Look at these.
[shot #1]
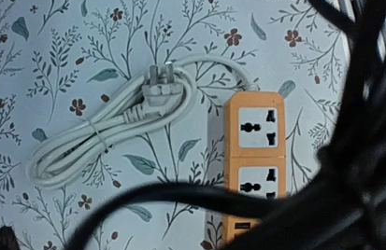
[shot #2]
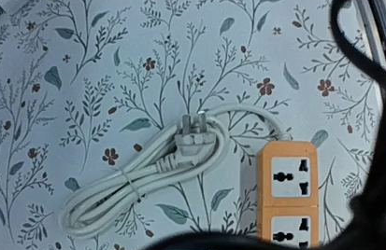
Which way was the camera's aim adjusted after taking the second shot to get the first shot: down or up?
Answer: Down
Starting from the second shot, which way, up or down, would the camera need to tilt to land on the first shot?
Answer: Down
